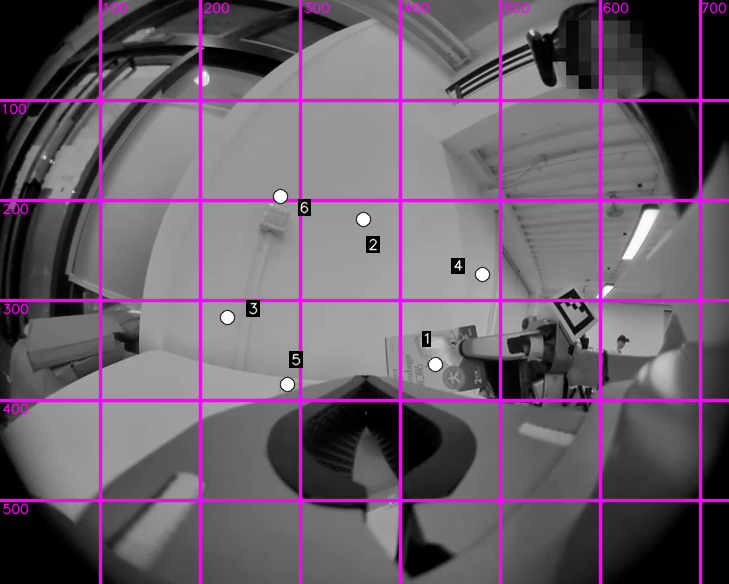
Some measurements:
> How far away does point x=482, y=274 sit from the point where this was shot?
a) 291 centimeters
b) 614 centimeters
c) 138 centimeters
c) 138 centimeters
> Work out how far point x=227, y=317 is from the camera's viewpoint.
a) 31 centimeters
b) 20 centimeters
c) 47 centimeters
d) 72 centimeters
c) 47 centimeters
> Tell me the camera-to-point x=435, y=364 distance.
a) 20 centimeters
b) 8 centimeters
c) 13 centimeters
a) 20 centimeters
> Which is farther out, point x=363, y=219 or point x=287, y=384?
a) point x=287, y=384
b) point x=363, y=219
b) point x=363, y=219
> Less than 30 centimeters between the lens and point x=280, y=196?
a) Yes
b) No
b) No
